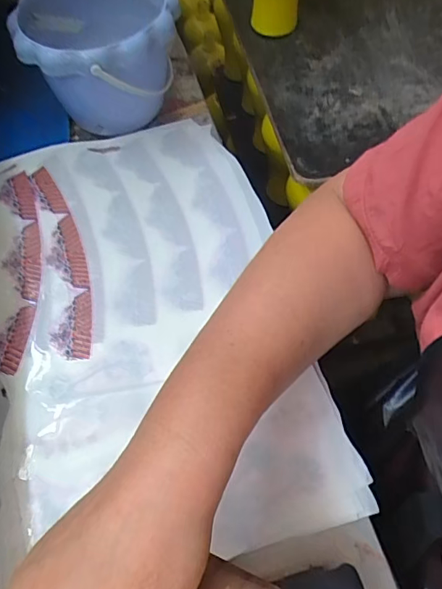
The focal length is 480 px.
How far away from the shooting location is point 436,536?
314 millimetres

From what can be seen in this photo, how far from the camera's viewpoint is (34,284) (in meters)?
0.419

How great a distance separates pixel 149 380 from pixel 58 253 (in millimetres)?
153

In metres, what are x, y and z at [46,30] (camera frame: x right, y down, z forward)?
(-0.175, -0.265, 0.473)

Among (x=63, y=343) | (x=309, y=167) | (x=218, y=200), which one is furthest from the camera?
(x=309, y=167)

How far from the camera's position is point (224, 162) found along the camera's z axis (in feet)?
1.581

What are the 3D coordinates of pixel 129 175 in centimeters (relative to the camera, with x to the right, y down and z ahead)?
(-9.1, -11.9, 47.2)

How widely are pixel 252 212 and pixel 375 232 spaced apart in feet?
0.594

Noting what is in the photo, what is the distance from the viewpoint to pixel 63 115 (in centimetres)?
51.1

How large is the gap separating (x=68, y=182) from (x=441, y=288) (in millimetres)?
343

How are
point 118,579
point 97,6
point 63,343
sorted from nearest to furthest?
point 118,579 < point 63,343 < point 97,6

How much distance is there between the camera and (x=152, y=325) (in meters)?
0.394

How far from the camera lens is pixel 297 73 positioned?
682 millimetres

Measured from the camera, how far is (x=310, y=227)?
0.301 meters

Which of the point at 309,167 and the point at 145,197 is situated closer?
the point at 145,197

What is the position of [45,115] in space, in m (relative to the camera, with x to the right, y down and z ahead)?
(-0.193, -0.197, 0.517)

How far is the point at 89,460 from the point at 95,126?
33.8cm

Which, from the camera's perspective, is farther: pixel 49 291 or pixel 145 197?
pixel 145 197

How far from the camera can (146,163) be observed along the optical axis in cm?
48.1

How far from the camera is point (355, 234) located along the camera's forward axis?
0.296m

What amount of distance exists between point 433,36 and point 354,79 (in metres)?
0.173

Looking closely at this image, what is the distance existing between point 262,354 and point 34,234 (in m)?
0.284

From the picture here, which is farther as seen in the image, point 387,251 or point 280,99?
point 280,99
